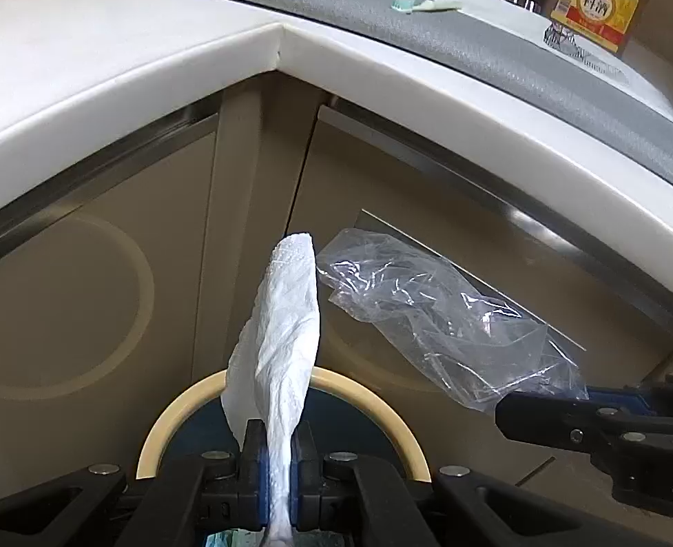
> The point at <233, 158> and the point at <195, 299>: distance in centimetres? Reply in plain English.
Approximately 15.2 centimeters.
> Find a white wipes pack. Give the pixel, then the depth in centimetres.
This image doesn't seem to have a white wipes pack in it.
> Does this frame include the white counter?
Yes
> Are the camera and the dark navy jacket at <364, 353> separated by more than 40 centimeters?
I can't see the dark navy jacket here.
